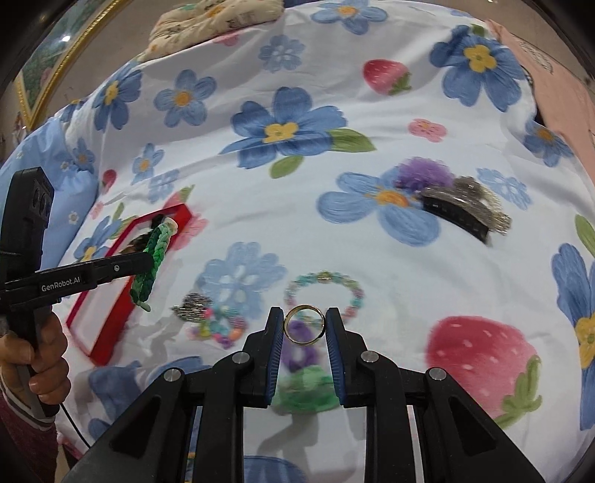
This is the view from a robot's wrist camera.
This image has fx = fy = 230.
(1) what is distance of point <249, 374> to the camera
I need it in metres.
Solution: 0.074 metres
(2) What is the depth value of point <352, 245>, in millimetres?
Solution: 224 millimetres
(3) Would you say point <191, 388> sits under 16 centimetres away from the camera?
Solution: yes
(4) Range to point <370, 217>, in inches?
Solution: 9.2 inches
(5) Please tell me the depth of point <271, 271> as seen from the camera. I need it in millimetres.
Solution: 233 millimetres
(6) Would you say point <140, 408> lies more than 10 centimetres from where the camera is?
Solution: no
